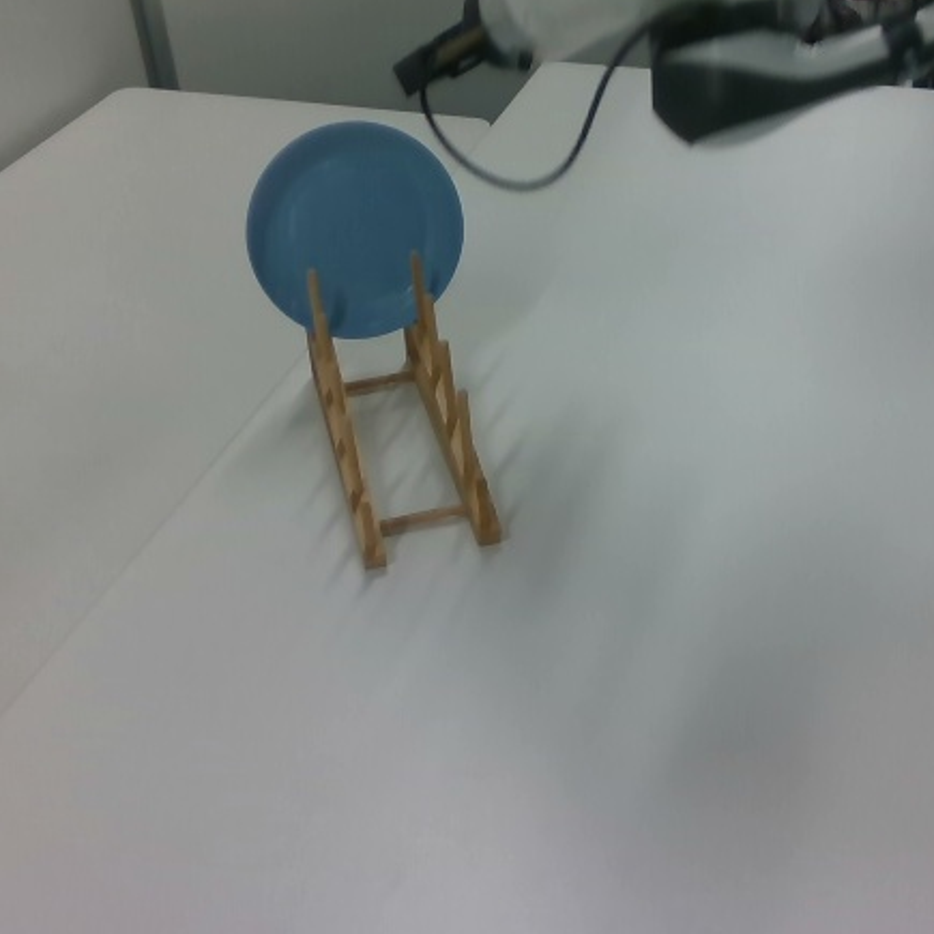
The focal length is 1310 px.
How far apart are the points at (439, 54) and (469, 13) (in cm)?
4.1
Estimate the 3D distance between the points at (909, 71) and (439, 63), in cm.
34.3
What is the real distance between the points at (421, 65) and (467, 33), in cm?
4.4
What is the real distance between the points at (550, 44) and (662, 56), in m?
0.077
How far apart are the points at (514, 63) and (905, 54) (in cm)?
28.2
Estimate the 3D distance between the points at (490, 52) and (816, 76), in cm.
24.8
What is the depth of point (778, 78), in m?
0.843
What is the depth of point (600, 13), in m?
0.816
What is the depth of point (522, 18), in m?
0.881
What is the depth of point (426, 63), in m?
0.994
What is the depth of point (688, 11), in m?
0.847
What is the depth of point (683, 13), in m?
0.849
